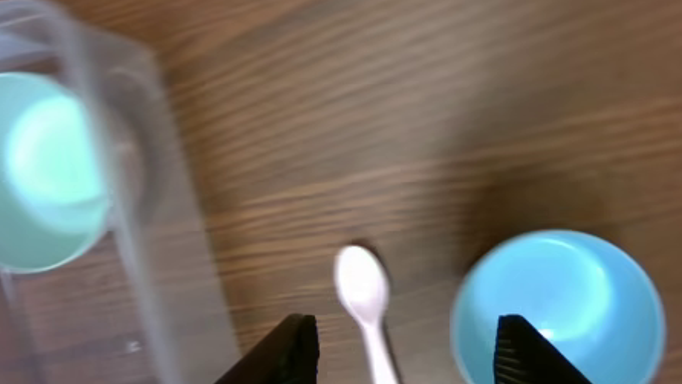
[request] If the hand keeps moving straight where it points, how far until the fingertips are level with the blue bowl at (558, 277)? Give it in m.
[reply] About 0.195 m, forward only.
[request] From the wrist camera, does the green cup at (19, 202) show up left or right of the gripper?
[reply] My answer: left.
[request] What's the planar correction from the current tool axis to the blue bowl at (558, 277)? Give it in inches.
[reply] You'd move 4.2 in to the right and 5.3 in down.
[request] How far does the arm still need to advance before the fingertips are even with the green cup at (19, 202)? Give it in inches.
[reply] About 8.5 in along the axis.
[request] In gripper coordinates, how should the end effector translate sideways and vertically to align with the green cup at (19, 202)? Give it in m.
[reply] The in-plane displacement from the gripper axis to the green cup at (19, 202) amounts to 0.256 m to the left and 0.092 m down.
